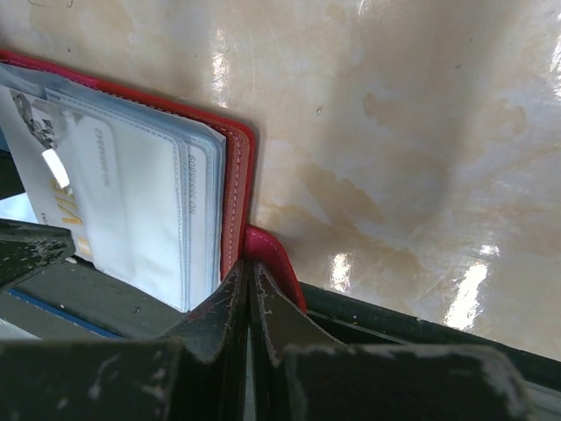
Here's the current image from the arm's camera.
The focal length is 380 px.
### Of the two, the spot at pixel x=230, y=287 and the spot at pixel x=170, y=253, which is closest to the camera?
the spot at pixel x=230, y=287

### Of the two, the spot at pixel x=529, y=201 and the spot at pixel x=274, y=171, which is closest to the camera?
the spot at pixel x=529, y=201

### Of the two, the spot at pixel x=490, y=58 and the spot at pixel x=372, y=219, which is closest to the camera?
the spot at pixel x=490, y=58

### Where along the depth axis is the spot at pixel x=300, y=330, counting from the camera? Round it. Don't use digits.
three inches

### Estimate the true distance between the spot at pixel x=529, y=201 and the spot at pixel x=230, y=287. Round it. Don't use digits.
three inches

